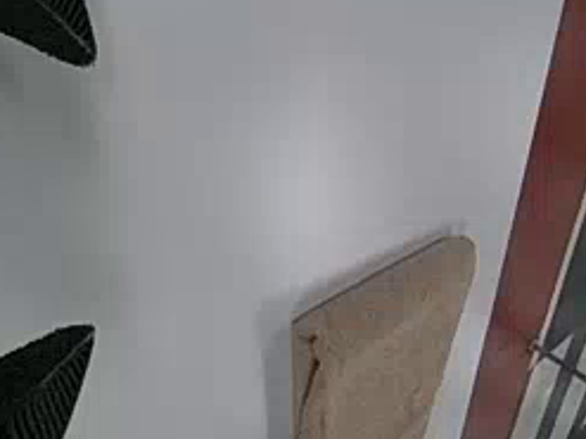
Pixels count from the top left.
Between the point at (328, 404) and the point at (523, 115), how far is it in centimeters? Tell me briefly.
Estimated: 28.0 centimetres.
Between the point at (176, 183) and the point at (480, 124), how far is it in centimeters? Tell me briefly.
Estimated: 25.1 centimetres.
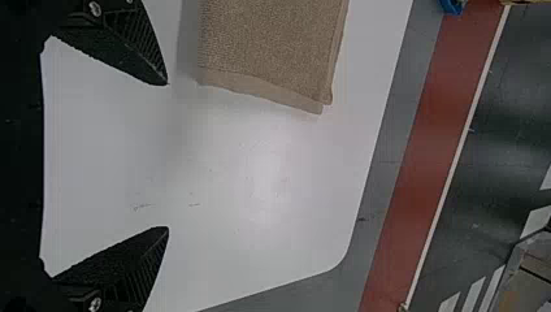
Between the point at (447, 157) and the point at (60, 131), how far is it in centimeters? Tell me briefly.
Estimated: 274.2 centimetres.
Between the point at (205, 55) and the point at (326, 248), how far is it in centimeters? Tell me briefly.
Estimated: 33.2 centimetres.
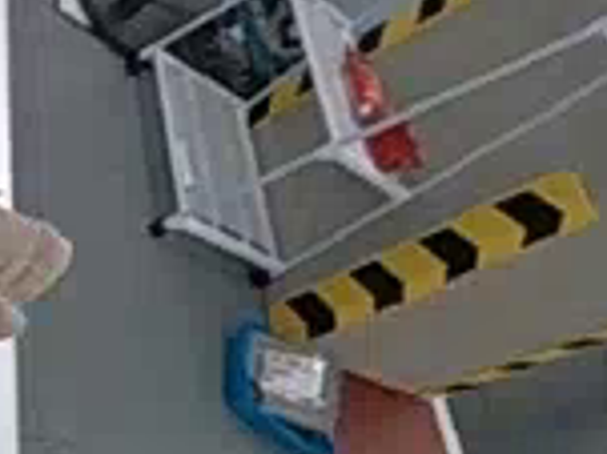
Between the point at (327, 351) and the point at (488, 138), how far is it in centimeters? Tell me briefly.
Estimated: 69.7 centimetres.
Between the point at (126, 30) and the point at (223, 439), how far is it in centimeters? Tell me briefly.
Estimated: 108.8 centimetres.
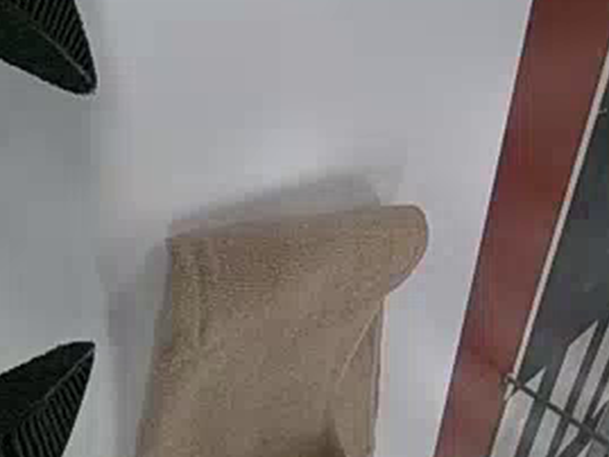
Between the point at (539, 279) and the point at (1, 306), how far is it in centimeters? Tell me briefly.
Estimated: 326.5 centimetres.
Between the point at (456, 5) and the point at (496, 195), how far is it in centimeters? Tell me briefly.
Estimated: 208.7 centimetres.
